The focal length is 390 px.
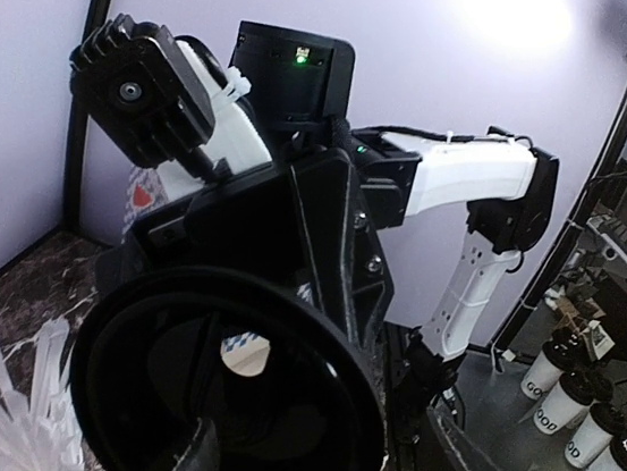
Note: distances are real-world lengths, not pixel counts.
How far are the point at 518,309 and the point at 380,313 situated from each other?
0.76m

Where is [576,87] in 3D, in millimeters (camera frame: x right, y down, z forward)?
(485, -269, 568)

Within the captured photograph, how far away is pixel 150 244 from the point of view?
0.549ft

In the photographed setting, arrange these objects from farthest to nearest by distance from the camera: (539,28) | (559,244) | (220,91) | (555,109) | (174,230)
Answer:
(559,244), (555,109), (539,28), (174,230), (220,91)

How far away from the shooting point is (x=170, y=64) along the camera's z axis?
0.353ft

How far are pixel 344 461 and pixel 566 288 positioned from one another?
13.332 feet

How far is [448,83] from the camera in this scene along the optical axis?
599mm

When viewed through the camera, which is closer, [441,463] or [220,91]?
[441,463]

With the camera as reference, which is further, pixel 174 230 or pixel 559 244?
pixel 559 244

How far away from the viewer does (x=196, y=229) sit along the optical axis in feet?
0.50

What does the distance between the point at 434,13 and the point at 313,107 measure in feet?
1.61

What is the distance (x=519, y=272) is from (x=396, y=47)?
515 millimetres

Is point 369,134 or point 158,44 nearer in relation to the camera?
point 158,44

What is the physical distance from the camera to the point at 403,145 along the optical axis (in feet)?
0.96

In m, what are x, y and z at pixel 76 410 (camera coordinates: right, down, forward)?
(-0.064, 0.047, 0.084)

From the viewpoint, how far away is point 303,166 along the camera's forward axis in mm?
142

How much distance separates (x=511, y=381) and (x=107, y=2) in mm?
1141

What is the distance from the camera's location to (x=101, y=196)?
75.3 cm

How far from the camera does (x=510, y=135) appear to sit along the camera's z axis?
38.7cm

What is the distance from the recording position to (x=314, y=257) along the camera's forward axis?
0.12 m

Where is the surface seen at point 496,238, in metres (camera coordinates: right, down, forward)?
(0.214, 0.004, 0.422)

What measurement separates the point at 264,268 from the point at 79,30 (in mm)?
707

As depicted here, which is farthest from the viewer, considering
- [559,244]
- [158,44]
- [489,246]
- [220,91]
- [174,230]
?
[559,244]
